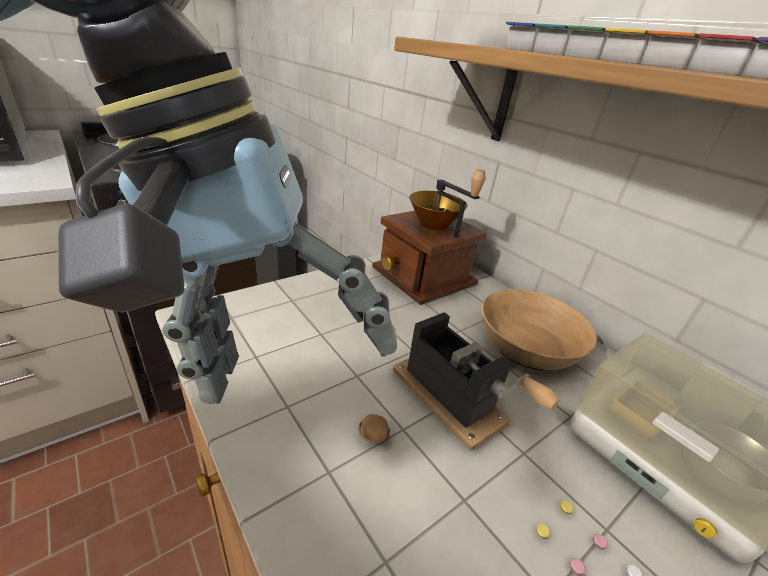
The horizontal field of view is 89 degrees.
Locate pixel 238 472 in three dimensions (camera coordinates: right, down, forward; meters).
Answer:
(-0.148, 0.187, 0.398)

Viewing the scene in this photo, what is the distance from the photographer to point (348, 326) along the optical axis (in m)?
0.615

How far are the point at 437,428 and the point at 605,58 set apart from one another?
1.512ft

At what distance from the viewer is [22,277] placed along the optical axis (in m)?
1.016

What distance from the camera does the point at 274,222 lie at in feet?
0.601

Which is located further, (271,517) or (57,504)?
(57,504)

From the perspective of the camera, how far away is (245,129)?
0.552 ft

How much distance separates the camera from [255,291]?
0.668 metres

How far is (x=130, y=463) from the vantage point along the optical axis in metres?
1.324

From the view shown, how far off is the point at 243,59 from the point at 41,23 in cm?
61.2

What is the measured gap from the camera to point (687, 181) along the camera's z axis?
1.661 ft

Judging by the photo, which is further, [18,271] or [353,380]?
[18,271]

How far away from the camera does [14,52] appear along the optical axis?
1208mm

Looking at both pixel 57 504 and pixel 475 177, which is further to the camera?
pixel 57 504

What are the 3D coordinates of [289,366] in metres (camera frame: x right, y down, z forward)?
(-0.128, 0.106, 0.529)

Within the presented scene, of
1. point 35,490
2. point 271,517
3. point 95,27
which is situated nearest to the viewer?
point 95,27

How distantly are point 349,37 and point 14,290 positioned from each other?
1.081 m

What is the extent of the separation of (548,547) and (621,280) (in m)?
0.405

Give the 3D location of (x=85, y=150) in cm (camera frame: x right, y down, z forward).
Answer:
(-90.8, -41.8, 119.3)

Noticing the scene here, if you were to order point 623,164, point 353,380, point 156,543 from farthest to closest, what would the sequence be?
point 156,543
point 623,164
point 353,380

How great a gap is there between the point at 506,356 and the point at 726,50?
41.7 centimetres

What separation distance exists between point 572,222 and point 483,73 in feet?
1.030

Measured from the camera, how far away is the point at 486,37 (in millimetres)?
684
